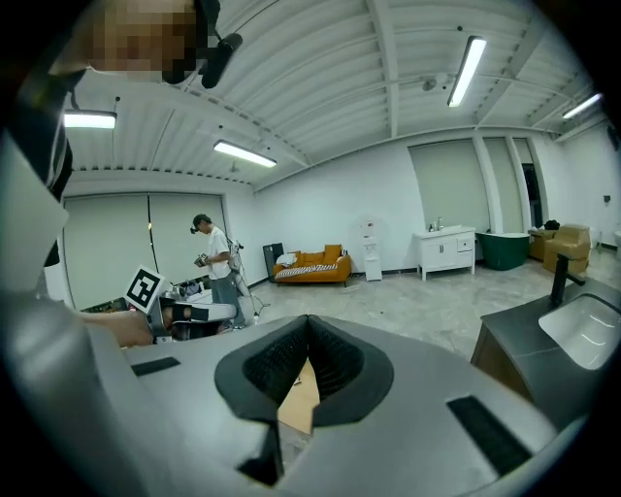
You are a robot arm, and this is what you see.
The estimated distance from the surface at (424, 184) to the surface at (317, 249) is 2710 mm.
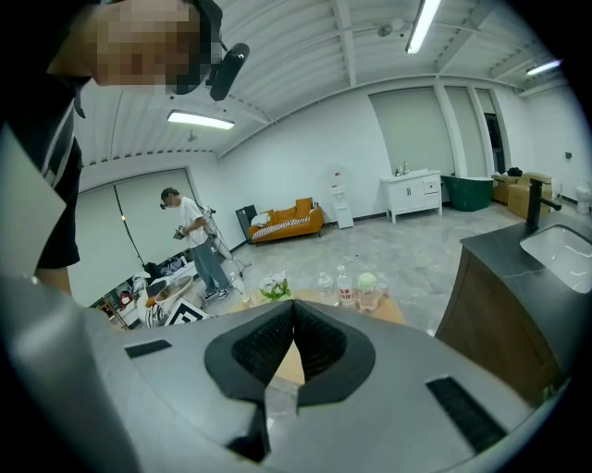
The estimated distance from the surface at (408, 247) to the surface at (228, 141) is 4464 mm.
